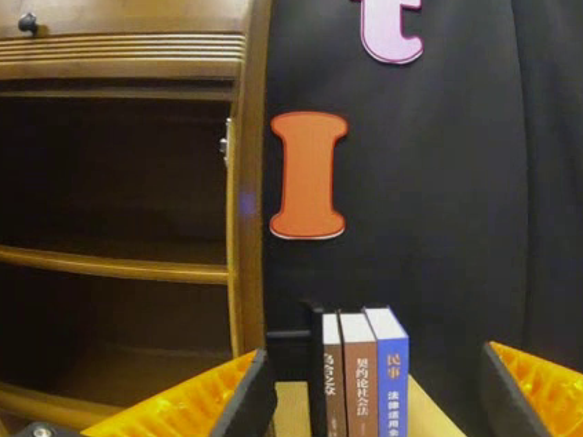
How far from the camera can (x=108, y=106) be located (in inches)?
21.11

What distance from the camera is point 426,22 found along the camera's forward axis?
38.82 inches

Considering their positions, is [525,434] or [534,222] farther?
[534,222]

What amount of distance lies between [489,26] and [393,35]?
276mm

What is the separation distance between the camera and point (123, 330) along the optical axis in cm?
89.5

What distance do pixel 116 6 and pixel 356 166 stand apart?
2.250 feet

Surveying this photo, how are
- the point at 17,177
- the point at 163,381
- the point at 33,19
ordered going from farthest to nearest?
the point at 17,177 > the point at 163,381 > the point at 33,19

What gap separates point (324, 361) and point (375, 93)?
2.390 ft

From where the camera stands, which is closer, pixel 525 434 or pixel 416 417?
pixel 525 434

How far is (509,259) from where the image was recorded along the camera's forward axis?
0.987m

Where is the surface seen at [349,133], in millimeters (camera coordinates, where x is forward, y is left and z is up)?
(997, -133, 224)

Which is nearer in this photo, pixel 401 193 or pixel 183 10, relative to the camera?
pixel 183 10

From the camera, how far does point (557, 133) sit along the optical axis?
891 mm

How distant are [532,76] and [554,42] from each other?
12.4cm

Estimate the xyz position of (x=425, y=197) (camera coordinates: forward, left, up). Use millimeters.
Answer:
(1000, -312, 51)

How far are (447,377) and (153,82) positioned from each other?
1.000 m

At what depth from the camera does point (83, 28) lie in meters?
0.439

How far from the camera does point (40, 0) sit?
0.427m

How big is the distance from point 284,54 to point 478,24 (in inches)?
20.86

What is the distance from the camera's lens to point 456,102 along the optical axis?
0.986 meters

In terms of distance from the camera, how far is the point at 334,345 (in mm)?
533

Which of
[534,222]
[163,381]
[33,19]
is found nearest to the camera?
[33,19]

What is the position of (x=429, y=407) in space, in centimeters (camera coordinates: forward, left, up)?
(77.1, -24.9, -43.4)
